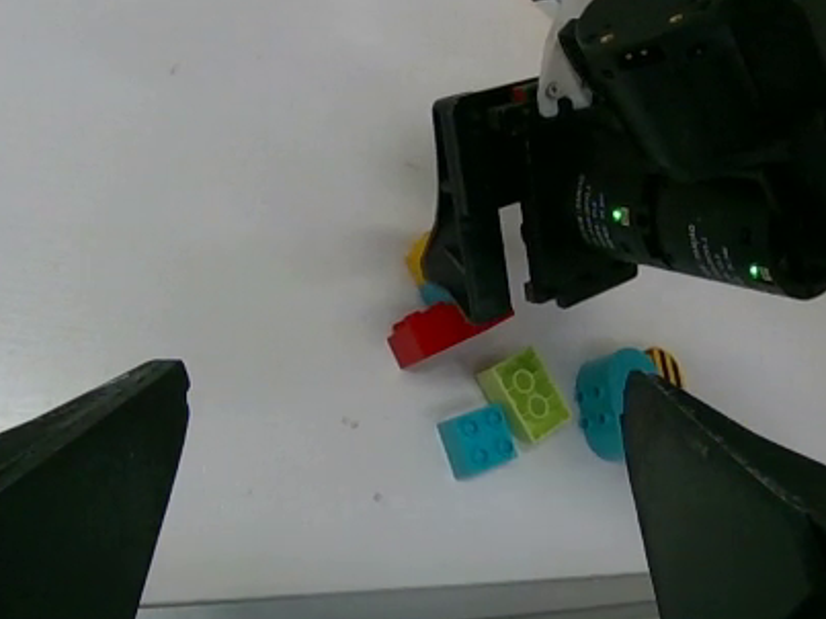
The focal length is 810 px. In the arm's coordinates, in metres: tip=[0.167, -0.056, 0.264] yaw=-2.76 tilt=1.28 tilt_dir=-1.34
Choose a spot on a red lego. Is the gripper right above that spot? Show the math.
Red lego: at (429, 331)
Going straight down, the gripper lands at: (167, 513)
Offset right in the picture ~ 0.117 m
Offset up in the picture ~ 0.096 m
Picture right, in the arm's axes = (cos(yaw), sin(yaw)) = (cos(-2.76), sin(-2.76)) = (-0.928, -0.372)
Picture up, in the arm's axes = (-sin(yaw), cos(yaw)) = (0.372, -0.928)
Move = offset right * picture right + offset up * picture up = 0.117 * (-0.928, -0.372) + 0.096 * (0.372, -0.928) = (-0.073, -0.133) m
Goal = tip + move = (0.167, -0.056) + (-0.073, -0.133) = (0.094, -0.189) m
Length of the move = sqrt((-0.073)**2 + (-0.133)**2) = 0.152 m
Lined up (within 0.02 m)? 0.152 >= 0.02, so no
